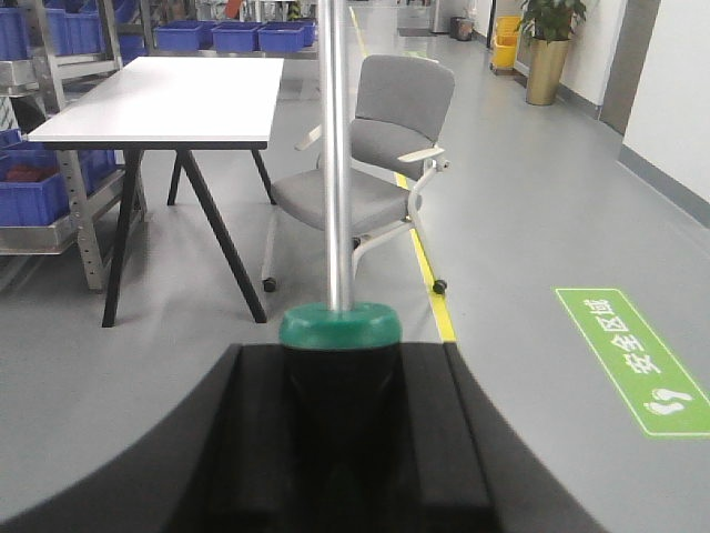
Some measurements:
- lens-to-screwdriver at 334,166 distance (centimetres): 14
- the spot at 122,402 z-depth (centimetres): 160
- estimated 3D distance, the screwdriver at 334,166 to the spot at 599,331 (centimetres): 204
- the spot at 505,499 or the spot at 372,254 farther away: spot at 372,254
